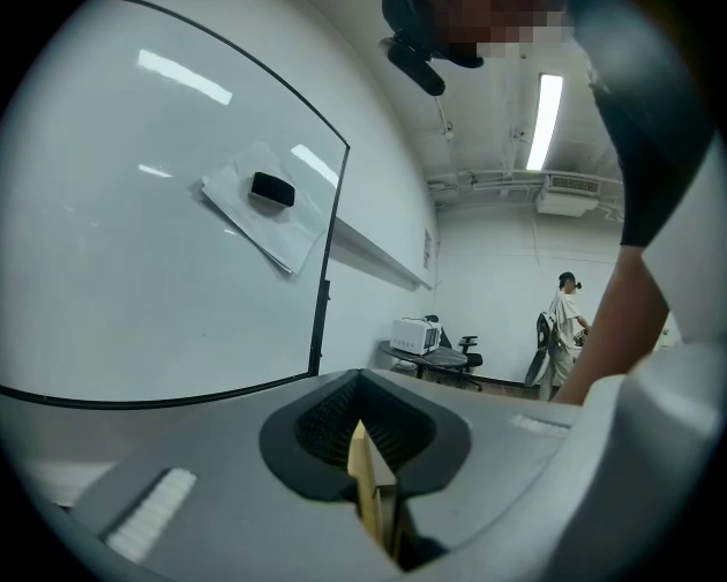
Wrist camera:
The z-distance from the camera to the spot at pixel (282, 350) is 452 millimetres.
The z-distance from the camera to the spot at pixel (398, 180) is 1547 millimetres.
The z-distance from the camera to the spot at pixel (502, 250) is 2632 millimetres.
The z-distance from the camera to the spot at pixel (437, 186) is 2660 millimetres.
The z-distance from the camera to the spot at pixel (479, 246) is 2849 millimetres.
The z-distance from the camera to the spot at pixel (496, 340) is 2521 millimetres.
